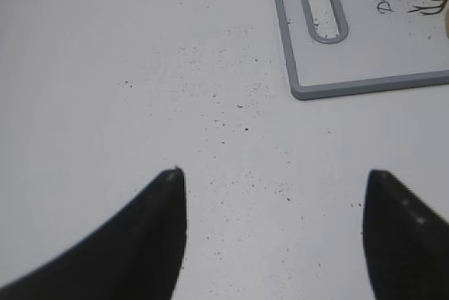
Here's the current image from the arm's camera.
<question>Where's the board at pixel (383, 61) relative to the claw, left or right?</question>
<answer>right</answer>
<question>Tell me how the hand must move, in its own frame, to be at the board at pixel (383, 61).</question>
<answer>Right: 106 mm / down: 56 mm / forward: 306 mm</answer>
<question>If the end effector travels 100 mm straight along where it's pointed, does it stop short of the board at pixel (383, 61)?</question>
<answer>Yes</answer>
